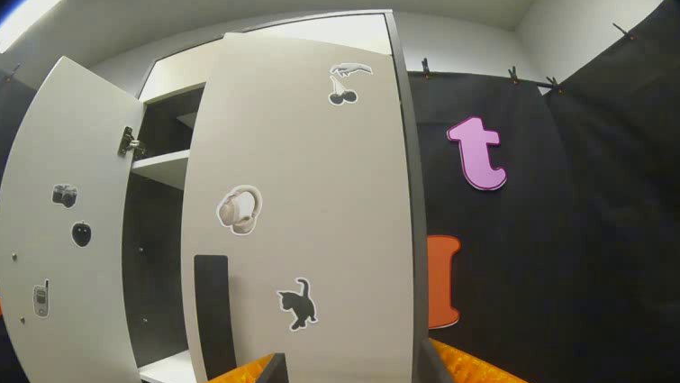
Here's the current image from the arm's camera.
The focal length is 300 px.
> Which has more distance from the camera: point (363, 308) or point (439, 297)?
point (439, 297)
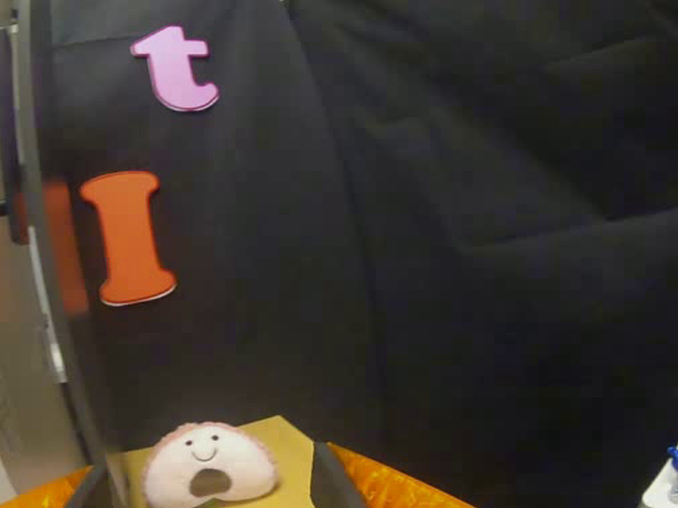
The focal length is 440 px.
> Which has more distance from the camera: the pale plush toy near (209, 468) or point (162, 271)?
point (162, 271)
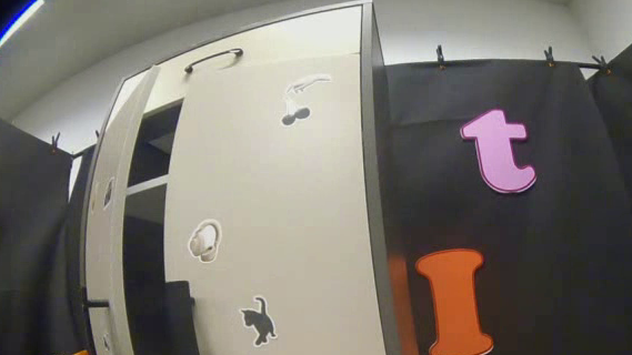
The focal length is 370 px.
> Which has more distance from the camera: point (489, 304) or point (286, 322)?
point (489, 304)
